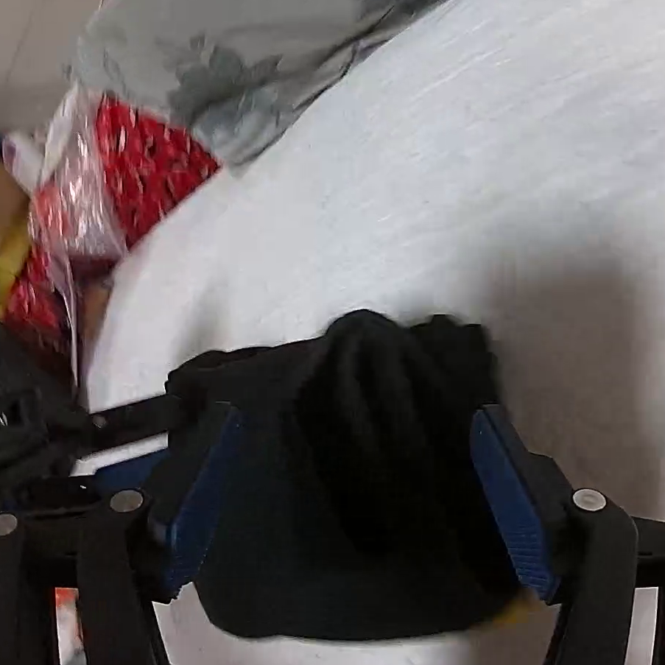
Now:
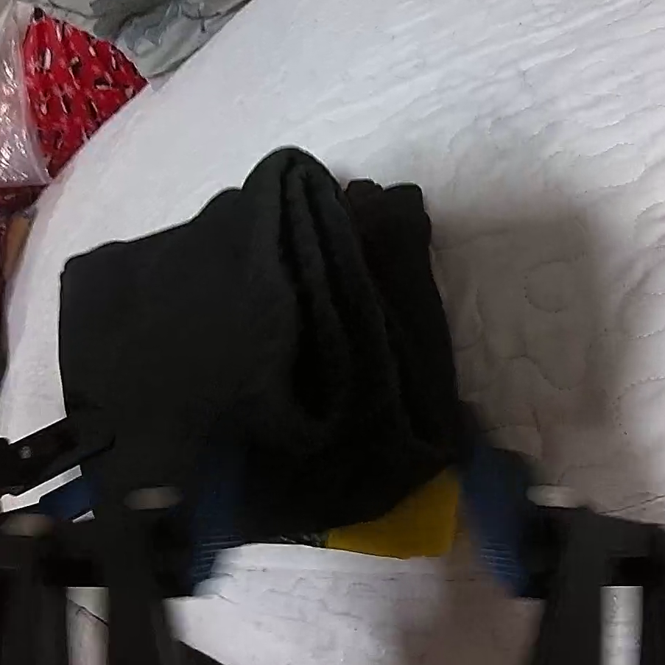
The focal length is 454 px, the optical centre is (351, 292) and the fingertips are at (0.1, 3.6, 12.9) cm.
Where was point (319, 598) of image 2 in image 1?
[406, 658]
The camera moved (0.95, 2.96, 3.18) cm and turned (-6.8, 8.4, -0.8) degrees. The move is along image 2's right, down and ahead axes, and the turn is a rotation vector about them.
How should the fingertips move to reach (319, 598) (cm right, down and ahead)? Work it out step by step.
Match in image 1: (406, 658)
Lens distortion: too large to triangulate
Estimated depth ≈ 15.2 cm
Right of the camera ≈ -1.3 cm
Down from the camera ≈ 12.3 cm
Offset = (right, down, depth) − fingertips = (-1.3, 12.3, 15.2) − (0.1, 3.6, 12.9) = (-1.4, 8.7, 2.3) cm
Would the fingertips close on that exact spot? no
